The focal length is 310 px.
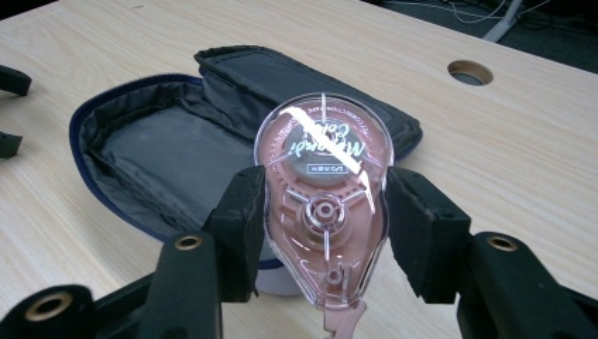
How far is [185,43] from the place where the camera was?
38.2 centimetres

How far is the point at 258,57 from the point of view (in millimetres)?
326

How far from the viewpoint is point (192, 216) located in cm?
21.2

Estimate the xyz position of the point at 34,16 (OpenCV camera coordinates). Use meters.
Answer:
(-0.369, -0.214, 0.427)

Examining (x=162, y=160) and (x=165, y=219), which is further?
(x=162, y=160)

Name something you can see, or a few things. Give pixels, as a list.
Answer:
- clear pink correction-tape dispenser [323,212]

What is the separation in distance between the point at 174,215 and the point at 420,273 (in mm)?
179

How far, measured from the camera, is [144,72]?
344 millimetres

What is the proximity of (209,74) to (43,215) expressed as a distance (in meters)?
0.175

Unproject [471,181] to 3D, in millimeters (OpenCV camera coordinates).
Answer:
(143, 10, 252)

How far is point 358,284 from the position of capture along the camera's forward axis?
80mm

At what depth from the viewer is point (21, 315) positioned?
50 mm

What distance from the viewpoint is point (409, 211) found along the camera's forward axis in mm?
79

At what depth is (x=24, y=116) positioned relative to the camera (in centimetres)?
30.1

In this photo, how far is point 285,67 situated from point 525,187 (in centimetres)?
24.4

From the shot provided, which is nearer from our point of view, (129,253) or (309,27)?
(129,253)

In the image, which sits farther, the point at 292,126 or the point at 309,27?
the point at 309,27

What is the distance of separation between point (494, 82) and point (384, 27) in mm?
156
